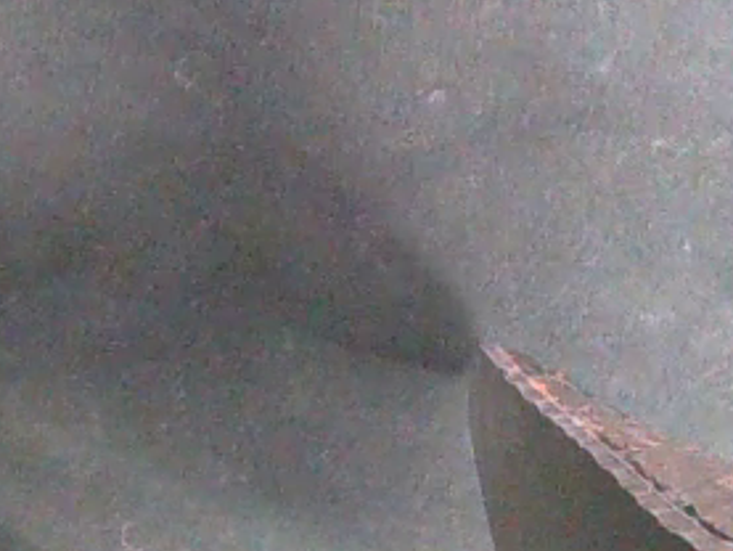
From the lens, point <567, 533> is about 114 mm away.
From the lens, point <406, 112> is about 146 mm away.
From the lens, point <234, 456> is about 160 mm away.
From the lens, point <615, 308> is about 163 mm away.
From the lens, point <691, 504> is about 92 mm away.
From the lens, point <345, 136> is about 146 mm away.
